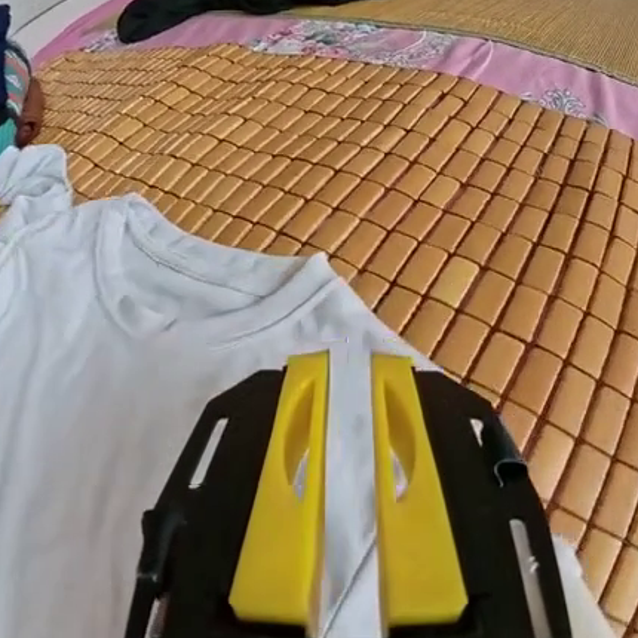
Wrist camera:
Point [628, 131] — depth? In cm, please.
Around 36.5 centimetres

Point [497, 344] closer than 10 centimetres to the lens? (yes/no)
No

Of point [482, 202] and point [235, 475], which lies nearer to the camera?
Point [235, 475]

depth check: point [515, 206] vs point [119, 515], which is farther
Point [515, 206]

